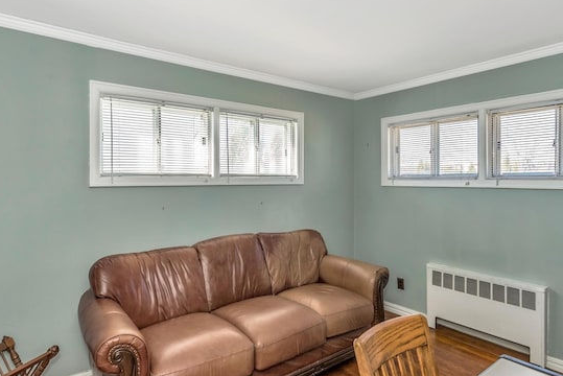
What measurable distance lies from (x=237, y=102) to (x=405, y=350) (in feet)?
8.33

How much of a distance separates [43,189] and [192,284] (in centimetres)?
122

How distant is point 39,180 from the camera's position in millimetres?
2220

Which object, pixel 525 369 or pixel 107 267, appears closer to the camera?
pixel 525 369

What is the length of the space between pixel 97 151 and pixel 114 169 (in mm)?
169

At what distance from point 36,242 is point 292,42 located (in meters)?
2.28

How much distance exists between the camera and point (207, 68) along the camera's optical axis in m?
2.99

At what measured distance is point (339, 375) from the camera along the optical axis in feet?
8.44

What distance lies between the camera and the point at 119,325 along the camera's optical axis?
1.75 metres

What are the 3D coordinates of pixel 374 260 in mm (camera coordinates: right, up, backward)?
(1061, -839, -4023)

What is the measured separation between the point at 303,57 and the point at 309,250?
5.79 feet

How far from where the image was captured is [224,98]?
3106 millimetres

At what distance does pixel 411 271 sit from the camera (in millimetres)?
3707

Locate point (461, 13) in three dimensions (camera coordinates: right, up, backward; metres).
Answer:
(1.10, 1.07, -2.23)

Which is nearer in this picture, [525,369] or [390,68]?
[525,369]

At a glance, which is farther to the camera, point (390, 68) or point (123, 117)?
point (390, 68)

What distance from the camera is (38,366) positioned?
1.89m

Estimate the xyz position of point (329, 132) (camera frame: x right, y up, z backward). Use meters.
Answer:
(0.54, 0.63, -4.00)

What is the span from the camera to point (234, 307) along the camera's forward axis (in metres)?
2.58

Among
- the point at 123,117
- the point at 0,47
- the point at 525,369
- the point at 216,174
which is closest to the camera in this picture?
the point at 525,369

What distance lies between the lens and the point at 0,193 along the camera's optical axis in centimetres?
208

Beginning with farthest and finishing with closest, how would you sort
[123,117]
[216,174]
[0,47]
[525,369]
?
1. [216,174]
2. [123,117]
3. [0,47]
4. [525,369]

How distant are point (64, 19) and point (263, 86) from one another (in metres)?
1.73
